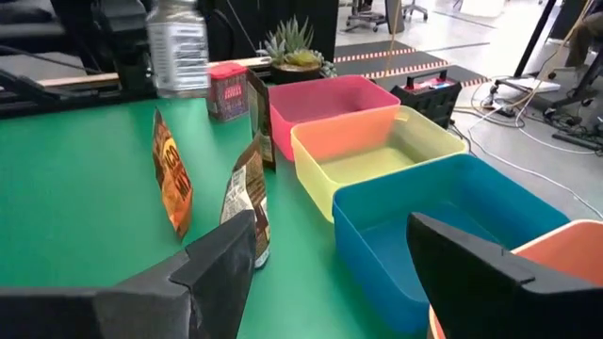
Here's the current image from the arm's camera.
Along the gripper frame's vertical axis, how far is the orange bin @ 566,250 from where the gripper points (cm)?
down: 9.3
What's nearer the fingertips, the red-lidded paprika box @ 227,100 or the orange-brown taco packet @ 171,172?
orange-brown taco packet
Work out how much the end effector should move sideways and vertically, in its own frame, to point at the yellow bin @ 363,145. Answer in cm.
right: 7.2; down: 6.7
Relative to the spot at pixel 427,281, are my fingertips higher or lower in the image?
higher
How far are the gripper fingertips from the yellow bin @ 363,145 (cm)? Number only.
35.0
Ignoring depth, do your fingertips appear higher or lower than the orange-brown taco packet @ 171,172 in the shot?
lower
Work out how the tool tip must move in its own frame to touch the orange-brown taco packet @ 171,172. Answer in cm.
left: 13.8; down: 4.7; forward: 17.2
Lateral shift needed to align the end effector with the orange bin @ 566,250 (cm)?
right: 20.4
